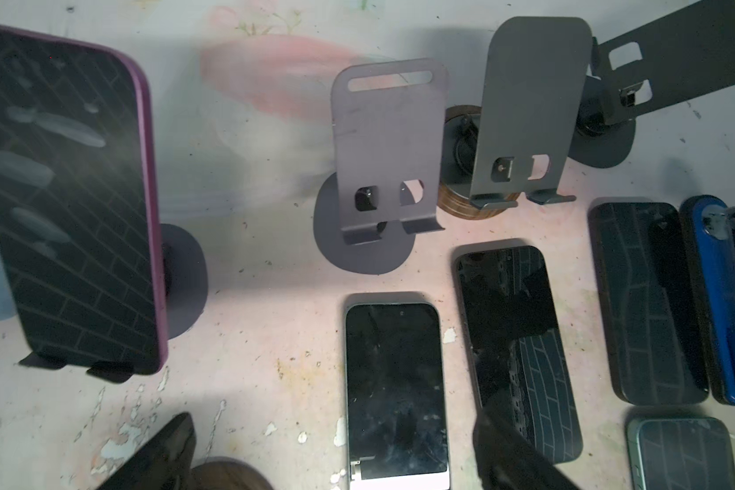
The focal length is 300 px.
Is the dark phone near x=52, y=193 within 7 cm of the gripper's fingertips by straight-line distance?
no

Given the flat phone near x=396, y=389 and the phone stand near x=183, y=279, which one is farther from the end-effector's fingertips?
phone stand

